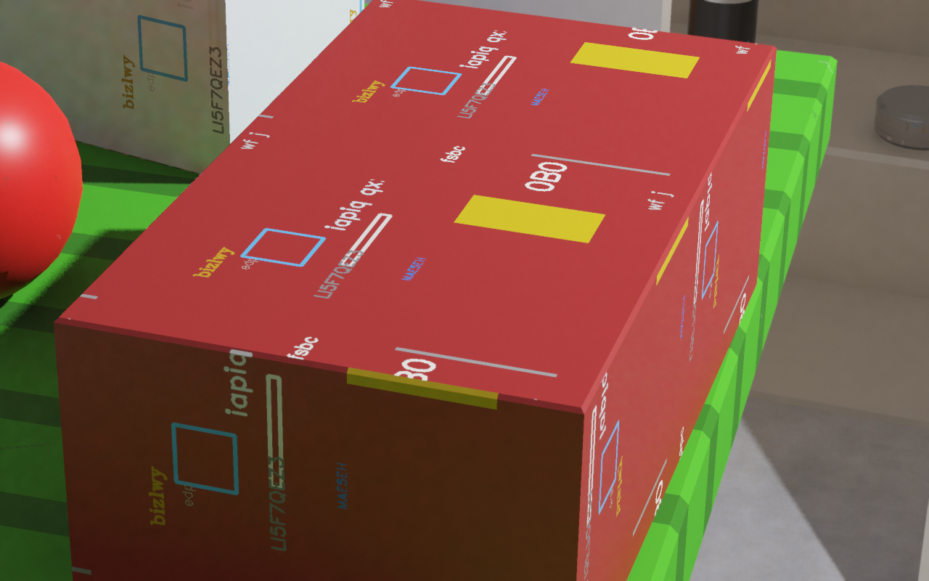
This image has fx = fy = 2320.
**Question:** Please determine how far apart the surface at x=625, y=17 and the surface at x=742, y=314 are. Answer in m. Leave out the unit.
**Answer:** 1.5

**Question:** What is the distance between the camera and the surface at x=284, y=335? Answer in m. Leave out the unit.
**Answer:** 0.4

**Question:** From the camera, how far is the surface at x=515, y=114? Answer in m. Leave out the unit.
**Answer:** 0.5

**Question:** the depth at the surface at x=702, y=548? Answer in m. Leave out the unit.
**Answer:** 2.1

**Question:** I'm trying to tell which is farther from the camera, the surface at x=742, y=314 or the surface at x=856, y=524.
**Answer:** surface at x=856, y=524

